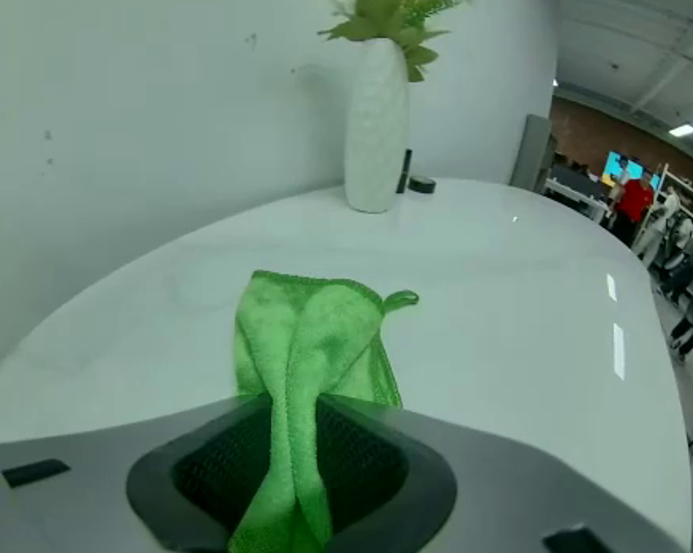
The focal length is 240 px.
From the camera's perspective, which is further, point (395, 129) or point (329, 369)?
point (395, 129)

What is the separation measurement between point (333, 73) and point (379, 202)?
0.21 meters

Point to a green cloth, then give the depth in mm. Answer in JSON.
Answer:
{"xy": [311, 352], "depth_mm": 108}

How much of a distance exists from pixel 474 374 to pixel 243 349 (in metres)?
0.14

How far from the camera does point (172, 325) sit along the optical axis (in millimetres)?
137

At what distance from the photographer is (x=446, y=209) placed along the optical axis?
37.1 centimetres

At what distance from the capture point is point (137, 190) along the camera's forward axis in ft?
0.65

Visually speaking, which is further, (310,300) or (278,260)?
(278,260)

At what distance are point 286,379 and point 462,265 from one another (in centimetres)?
21.2

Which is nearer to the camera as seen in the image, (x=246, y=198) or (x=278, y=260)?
(x=278, y=260)

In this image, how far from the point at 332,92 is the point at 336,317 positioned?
0.35 m

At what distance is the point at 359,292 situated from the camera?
0.415ft

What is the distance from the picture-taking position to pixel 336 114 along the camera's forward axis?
337 mm

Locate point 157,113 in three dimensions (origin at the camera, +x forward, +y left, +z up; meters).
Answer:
(0.178, 0.192, 0.180)

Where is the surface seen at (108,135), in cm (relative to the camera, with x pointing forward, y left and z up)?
(15.1, 23.5, 15.1)

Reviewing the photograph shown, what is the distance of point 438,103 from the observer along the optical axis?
1.617 feet

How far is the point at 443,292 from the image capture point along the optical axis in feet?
0.67

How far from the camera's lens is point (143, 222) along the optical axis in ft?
0.72

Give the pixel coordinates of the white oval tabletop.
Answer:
(536,339)
